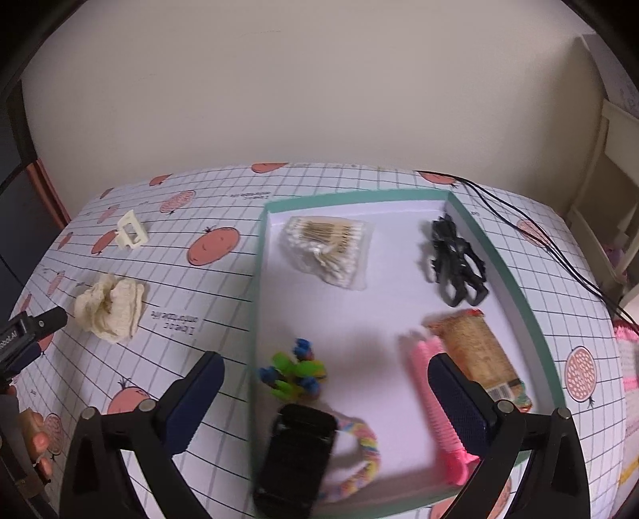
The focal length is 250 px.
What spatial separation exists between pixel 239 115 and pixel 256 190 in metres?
0.186

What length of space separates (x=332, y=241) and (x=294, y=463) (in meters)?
0.168

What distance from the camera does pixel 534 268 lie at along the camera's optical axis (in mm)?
217

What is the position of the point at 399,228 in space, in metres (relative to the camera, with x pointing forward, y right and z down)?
(0.260, 0.084, -0.059)

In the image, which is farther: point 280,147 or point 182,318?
point 280,147

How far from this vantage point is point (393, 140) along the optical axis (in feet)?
1.167

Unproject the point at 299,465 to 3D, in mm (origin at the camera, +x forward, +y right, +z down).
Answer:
(98, -12, 92)

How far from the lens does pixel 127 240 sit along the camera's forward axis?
10.74 inches

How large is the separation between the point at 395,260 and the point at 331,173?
20.1 cm

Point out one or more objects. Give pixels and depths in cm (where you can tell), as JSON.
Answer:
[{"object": "pink comb", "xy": [435, 407]}, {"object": "multicolour scrunchie", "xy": [362, 459], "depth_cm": 12.9}, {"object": "green-rimmed tray", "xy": [255, 303], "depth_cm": 19.8}, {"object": "blurred black clip", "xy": [297, 455], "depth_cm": 10.0}, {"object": "snack packet", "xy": [479, 355], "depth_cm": 13.5}]

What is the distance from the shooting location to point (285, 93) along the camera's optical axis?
32.6cm

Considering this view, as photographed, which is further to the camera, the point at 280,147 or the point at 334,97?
the point at 280,147

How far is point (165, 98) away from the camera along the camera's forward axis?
0.341 meters

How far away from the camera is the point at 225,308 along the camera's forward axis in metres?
0.214

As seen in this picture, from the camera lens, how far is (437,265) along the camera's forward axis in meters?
0.203

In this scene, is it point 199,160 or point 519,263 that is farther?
point 199,160

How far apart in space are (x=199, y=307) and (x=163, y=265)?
0.098m

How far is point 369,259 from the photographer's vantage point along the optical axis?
23.4 cm
